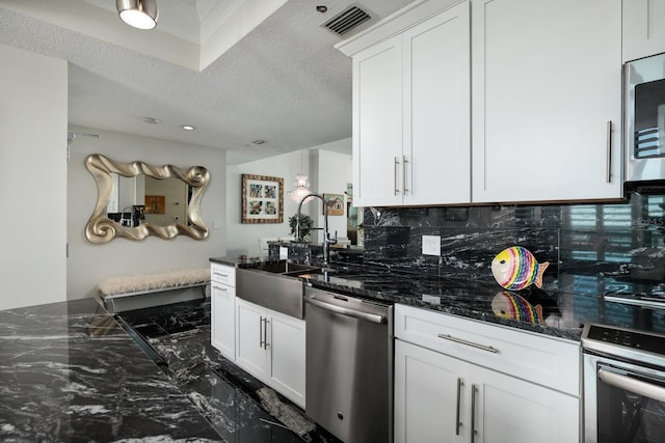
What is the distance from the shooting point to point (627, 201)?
147 centimetres

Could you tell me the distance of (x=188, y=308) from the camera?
14.9 feet

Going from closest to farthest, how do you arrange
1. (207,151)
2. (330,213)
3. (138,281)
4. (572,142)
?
(572,142) < (138,281) < (207,151) < (330,213)

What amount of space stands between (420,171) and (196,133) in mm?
3517

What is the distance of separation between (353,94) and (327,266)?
131cm

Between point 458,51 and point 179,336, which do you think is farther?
point 179,336

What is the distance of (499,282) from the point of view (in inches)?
64.5

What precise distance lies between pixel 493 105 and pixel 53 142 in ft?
9.04

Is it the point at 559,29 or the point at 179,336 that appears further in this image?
the point at 179,336

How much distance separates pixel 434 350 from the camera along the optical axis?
1.39m

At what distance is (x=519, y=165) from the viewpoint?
1.51m

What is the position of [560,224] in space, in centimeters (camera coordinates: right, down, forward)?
(117, 2, 165)

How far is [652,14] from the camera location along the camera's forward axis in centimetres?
118

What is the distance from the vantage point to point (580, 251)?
1.59 metres

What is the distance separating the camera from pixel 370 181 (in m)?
2.12

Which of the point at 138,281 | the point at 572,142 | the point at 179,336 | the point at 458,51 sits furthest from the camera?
the point at 138,281

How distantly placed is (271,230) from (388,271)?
5.40m

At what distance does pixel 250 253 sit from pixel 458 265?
5.46 m

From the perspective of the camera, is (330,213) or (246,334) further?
(330,213)

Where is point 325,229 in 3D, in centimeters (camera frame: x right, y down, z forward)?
(-6, 7, 264)

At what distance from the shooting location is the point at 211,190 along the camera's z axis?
207 inches

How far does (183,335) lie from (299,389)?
6.48 ft

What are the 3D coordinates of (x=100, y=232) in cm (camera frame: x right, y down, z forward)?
(-299, 15, 417)
